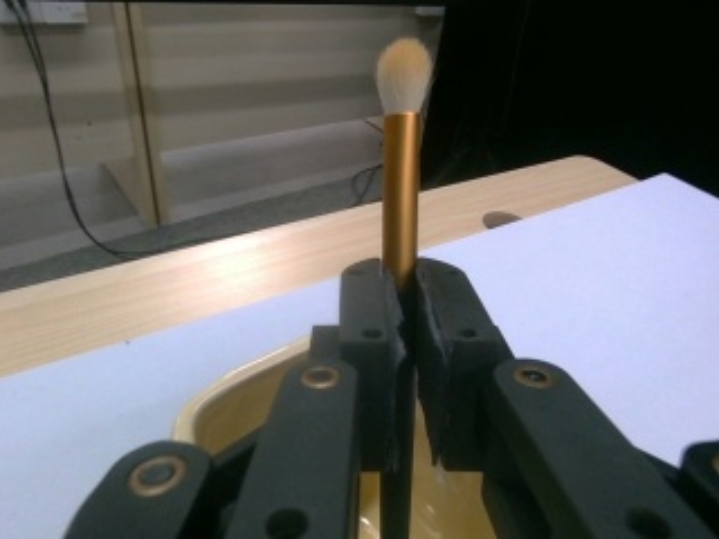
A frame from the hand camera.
By how much does the camera's distance to the spot at pixel <212, 61> exceed its distance to the cream cup at <225, 409>? (in cm) -> Looks like 116.2 cm.
The spot at pixel <57, 297>: less than 17 cm from camera? -> no
Depth to the spot at pixel <207, 245>, please. (in cm) -> It's 38.8 cm away.
Is the spot at pixel <210, 421> set back farther from the camera than the spot at pixel <232, 472>? -> yes
I'm trying to figure out if the spot at pixel <88, 277> or the spot at pixel <106, 421> is closer to the camera. Which? -> The spot at pixel <106, 421>, I think.
In the actual world, the spot at pixel <232, 472> is how far from the cream cup at <225, 409>? (in cm) -> Straight line: 6.5 cm.
What's the straight distance from the spot at pixel <210, 421> over to the spot at pixel <57, 297>? (in cm) -> The distance is about 25.8 cm.
